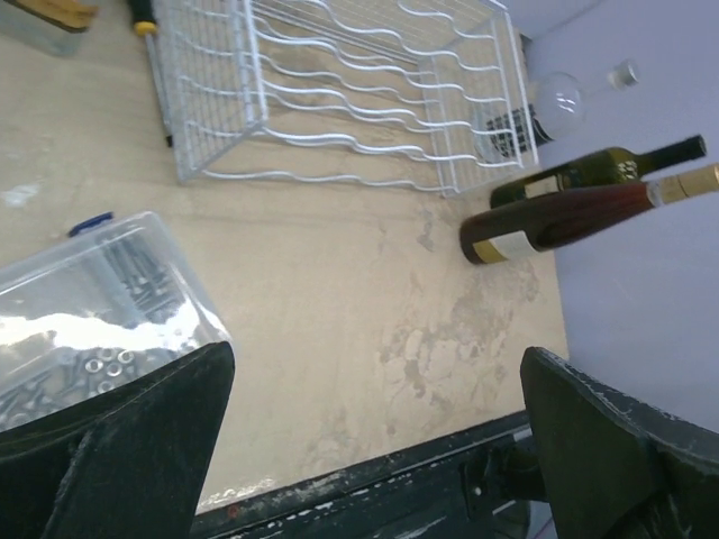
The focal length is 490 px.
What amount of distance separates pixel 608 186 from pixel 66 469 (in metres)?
0.588

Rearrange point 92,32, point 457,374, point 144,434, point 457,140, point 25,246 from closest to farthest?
1. point 144,434
2. point 25,246
3. point 92,32
4. point 457,374
5. point 457,140

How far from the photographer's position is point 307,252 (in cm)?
51.0

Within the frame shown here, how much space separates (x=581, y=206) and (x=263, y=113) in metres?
0.405

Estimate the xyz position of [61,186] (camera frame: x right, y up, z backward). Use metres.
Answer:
(-0.220, 0.061, -0.377)

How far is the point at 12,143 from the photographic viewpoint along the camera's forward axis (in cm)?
36.3

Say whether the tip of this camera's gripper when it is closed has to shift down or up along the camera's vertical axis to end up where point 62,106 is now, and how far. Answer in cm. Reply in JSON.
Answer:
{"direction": "up", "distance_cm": 15.0}

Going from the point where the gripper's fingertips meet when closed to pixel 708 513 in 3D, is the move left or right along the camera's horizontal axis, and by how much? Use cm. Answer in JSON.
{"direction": "right", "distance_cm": 3.7}

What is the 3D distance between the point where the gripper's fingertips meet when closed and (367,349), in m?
0.397

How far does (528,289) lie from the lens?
2.563 ft

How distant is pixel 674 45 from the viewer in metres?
0.771

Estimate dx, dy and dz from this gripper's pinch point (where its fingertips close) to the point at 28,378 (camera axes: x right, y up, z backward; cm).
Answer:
(-22.5, -4.8, -19.0)

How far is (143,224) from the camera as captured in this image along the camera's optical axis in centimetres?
36.7

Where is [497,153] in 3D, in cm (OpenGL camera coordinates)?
(18.0, 15.1, -61.9)

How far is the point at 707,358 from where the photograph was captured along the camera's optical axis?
2.333 ft

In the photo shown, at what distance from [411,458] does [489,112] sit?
51.2cm

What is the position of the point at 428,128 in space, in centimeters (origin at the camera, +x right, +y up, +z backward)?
(9.8, 19.8, -67.5)

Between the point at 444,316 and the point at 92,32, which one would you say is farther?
the point at 444,316

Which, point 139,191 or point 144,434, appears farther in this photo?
point 139,191

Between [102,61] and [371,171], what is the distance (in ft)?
0.956

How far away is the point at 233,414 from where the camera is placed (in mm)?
430

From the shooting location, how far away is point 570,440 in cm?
10.1

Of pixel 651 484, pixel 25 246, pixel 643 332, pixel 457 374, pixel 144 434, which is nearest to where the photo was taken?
pixel 651 484

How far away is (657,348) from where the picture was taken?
767mm

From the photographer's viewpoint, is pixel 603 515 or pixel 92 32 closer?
pixel 603 515

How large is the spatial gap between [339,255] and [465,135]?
328mm

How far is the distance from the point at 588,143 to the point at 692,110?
17.7 centimetres
